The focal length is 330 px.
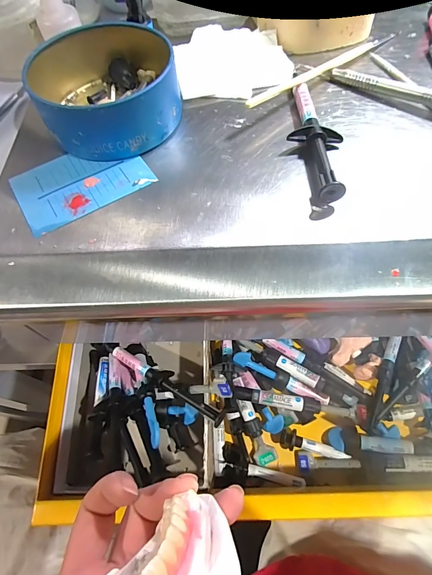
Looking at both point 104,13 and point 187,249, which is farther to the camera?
point 104,13

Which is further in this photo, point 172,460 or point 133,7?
point 172,460

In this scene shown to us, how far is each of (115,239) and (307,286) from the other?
0.368 feet

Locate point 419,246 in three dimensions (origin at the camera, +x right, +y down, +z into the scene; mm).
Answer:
(112, -23, 182)

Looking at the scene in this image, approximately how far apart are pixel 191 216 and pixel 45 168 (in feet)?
0.364

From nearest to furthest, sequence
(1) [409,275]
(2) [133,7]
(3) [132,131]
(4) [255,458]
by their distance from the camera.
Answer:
(1) [409,275] < (3) [132,131] < (2) [133,7] < (4) [255,458]

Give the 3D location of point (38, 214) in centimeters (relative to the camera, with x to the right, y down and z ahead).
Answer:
(-10.8, -4.5, 20.2)

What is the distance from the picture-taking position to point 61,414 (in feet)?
0.935

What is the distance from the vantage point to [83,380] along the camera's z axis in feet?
1.065

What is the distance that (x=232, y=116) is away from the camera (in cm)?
23.9

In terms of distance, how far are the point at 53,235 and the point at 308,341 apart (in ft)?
0.814

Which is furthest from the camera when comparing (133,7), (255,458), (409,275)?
(255,458)

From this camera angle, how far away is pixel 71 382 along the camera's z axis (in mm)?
302

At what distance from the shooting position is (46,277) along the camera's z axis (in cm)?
18.7

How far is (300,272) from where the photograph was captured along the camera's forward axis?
182mm

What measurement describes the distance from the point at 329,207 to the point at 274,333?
16.0 centimetres

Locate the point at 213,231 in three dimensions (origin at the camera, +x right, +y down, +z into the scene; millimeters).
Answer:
(-1, -32, 192)

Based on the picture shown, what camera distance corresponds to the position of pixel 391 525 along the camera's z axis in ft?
1.063

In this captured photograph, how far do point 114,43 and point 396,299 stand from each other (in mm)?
267

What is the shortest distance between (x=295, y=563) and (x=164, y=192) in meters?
0.332

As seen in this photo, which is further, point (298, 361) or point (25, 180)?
point (298, 361)

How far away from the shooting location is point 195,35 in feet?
0.934

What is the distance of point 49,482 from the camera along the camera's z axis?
263 millimetres
